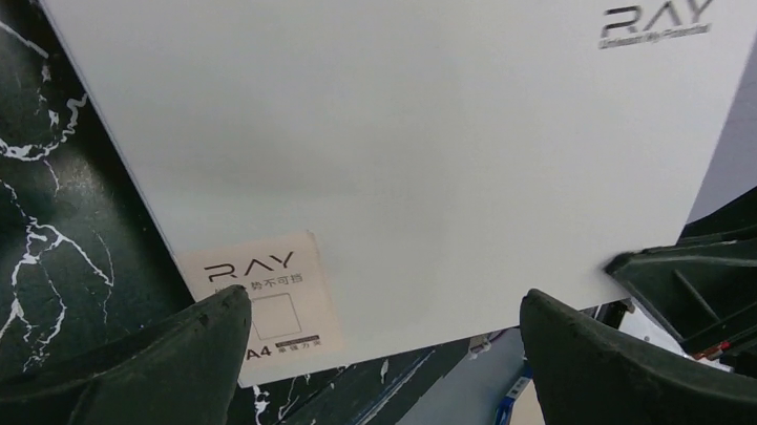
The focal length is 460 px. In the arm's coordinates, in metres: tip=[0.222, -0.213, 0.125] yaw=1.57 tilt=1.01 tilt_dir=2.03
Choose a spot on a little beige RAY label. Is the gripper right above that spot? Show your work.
Little beige RAY label: pixel (273, 264)
Spot straight below the gripper: (256, 239)
Error right in the picture ≈ 0.006 m
Error up in the picture ≈ -0.015 m
Picture right, in the arm's axes = (cos(yaw), sin(yaw)) = (cos(1.57), sin(1.57)) = (0.001, 1.000)
Picture up, in the arm's axes = (-sin(yaw), cos(yaw)) = (-1.000, 0.001)
Move = error right * picture right + error up * picture up = 0.006 * (0.001, 1.000) + (-0.015) * (-1.000, 0.001) = (0.015, 0.006) m
New position = tip + move = (0.222, -0.213) + (0.015, 0.006) = (0.237, -0.207) m
Distance to move = sqrt(0.015^2 + 0.006^2) = 0.016 m
Lined up (within 0.02 m)? 0.016 < 0.02, so yes
